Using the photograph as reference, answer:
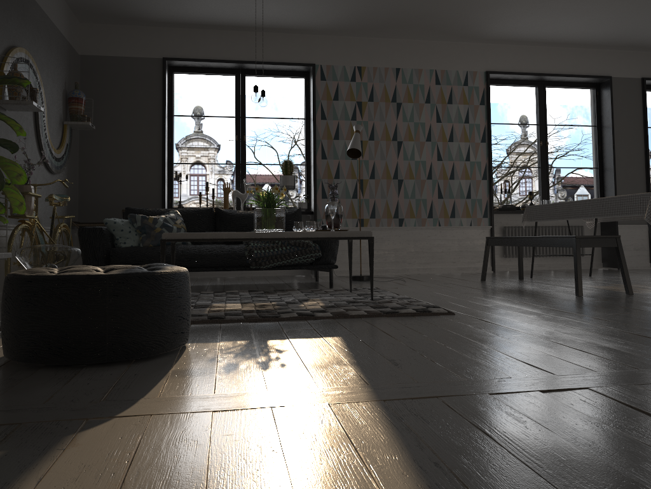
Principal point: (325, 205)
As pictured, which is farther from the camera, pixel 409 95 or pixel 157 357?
pixel 409 95

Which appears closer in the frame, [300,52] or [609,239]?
[609,239]

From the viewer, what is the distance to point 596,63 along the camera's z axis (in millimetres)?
7682

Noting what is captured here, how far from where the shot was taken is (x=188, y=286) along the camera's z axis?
2.39m

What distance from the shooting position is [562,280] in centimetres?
578

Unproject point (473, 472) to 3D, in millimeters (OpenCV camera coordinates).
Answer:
(289, 517, 1095)

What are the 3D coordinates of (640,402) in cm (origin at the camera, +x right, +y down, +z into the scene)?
(86, 53, 153)

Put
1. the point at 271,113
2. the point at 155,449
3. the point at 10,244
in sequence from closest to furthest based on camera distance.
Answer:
1. the point at 155,449
2. the point at 10,244
3. the point at 271,113

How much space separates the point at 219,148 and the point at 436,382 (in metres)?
36.6

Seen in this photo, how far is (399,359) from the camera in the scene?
2.12 meters

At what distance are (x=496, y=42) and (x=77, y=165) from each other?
214 inches

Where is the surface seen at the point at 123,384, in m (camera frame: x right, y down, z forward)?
(-0.64, 0.57, 1.80)

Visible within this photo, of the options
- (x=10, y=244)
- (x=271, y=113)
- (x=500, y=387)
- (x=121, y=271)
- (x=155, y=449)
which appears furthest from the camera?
(x=271, y=113)

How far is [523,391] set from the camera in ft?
5.43

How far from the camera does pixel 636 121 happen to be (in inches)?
304

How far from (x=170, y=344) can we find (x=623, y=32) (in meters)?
7.08

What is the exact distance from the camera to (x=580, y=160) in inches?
1648

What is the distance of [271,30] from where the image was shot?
6855 millimetres

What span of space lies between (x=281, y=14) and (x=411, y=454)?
589 cm

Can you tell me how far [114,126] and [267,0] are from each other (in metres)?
2.29

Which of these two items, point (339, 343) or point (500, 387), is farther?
point (339, 343)

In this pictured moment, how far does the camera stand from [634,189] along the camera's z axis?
766cm

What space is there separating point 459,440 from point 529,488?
26 cm
